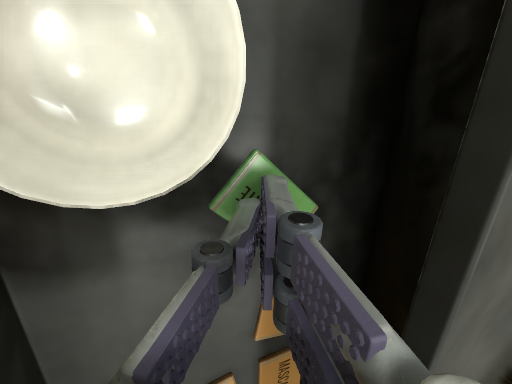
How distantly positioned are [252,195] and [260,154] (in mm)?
23

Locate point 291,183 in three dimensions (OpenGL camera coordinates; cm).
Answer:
(2.0, 0.5, -14.9)

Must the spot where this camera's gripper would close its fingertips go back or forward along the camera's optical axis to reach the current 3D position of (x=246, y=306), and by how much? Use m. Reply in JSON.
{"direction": "forward", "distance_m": 0.046}

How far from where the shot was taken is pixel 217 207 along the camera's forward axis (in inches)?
5.33

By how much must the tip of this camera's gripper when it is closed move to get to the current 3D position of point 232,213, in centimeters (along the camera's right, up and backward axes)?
(-1.3, 0.6, -1.1)

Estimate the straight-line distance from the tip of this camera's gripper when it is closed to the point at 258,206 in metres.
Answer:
0.010

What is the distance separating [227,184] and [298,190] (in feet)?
0.144

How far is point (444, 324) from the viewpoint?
86mm

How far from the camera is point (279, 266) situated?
0.298ft

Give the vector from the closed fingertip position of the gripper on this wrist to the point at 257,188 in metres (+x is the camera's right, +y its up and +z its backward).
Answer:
(0.000, 0.019, -0.012)

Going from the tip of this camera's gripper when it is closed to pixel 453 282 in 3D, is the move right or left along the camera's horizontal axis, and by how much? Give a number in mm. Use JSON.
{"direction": "right", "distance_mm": 61}

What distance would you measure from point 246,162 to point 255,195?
1.9 centimetres

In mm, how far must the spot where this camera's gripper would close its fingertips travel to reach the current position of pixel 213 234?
30

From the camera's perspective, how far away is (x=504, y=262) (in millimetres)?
84

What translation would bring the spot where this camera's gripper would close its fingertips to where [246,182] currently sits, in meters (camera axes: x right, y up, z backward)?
(-0.006, 0.022, -0.008)

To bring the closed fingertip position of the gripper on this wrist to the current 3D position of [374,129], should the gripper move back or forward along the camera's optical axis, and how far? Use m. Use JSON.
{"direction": "forward", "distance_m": 0.037}

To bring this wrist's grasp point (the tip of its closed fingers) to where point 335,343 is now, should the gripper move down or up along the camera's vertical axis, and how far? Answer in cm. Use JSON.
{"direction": "down", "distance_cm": 1.7}

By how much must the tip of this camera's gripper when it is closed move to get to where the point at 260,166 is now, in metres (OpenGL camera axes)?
(0.002, 0.031, -0.008)

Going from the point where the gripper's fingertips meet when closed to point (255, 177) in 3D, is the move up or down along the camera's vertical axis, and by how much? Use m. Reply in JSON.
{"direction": "up", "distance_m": 0.025}

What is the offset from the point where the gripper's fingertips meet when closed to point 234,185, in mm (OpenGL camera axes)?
(-12, 21, -6)
